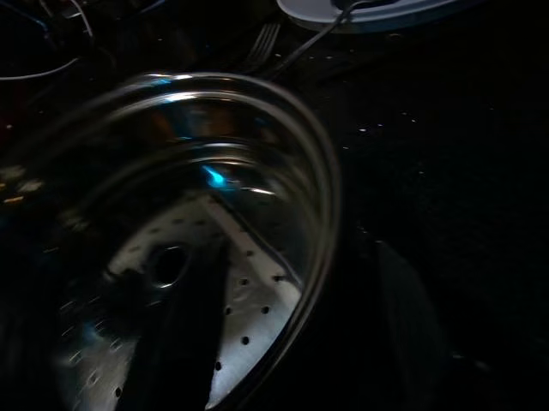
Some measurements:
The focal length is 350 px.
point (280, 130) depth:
15.0 centimetres
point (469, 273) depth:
13.6 centimetres
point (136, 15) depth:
52.7 centimetres
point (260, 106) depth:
15.4 centimetres
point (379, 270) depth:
8.8 centimetres
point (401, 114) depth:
21.0 centimetres
